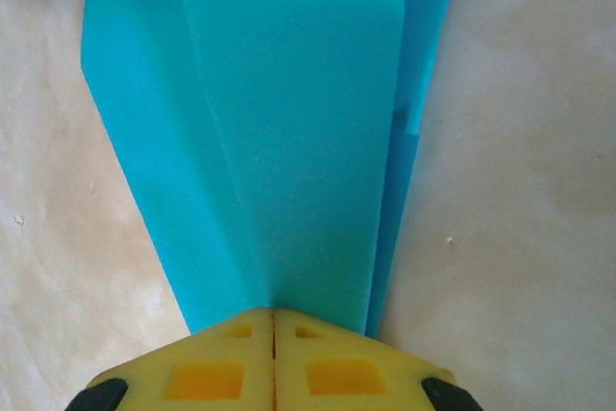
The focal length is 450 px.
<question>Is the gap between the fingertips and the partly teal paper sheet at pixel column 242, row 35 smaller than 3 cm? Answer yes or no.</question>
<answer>no</answer>
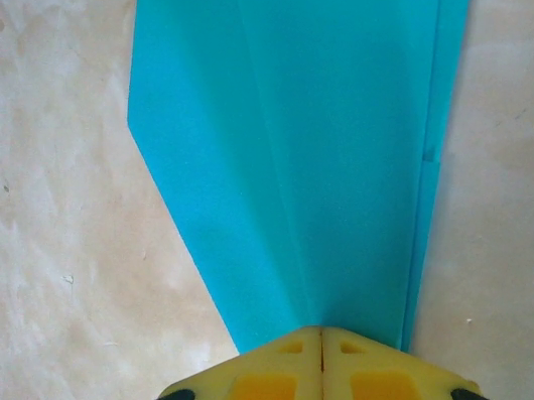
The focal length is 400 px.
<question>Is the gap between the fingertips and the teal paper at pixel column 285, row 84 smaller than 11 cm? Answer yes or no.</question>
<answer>yes</answer>
